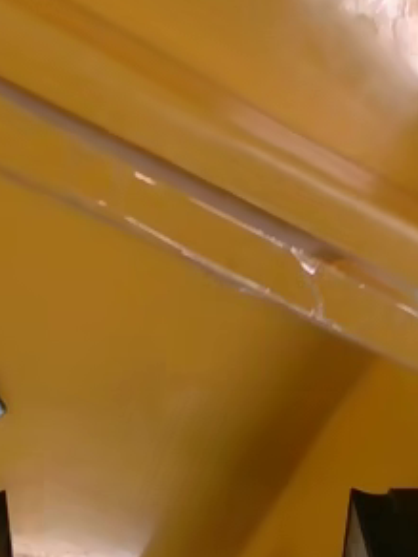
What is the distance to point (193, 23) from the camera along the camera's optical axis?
22.1 cm

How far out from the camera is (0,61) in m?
0.149

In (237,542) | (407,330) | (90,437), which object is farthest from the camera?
(237,542)

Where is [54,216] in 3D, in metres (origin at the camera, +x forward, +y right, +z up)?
(0.233, -0.048, 0.019)

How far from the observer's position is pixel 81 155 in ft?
0.533

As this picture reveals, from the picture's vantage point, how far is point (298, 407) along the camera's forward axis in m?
0.294

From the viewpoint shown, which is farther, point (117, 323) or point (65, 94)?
point (117, 323)

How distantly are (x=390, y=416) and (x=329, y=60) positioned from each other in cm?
12.8

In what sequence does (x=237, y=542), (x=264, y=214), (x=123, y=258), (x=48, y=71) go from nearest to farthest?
(x=48, y=71), (x=264, y=214), (x=123, y=258), (x=237, y=542)

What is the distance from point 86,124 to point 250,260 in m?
0.054

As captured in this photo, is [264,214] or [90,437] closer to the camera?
[264,214]

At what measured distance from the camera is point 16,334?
9.69 inches

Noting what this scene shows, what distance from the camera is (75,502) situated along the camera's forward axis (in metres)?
0.281

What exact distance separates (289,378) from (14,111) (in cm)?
16.6

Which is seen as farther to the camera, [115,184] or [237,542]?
[237,542]

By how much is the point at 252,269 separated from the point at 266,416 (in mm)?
115

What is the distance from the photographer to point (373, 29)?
240 millimetres

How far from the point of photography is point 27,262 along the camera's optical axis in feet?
0.776

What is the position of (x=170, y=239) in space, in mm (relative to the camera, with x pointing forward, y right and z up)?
(178, -9, 9)

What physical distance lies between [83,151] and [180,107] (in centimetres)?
2.4

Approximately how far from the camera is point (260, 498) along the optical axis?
0.306 meters

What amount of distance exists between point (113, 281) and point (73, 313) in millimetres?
17

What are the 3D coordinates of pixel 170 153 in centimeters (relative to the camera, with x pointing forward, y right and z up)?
(16.9, -0.9, 2.8)
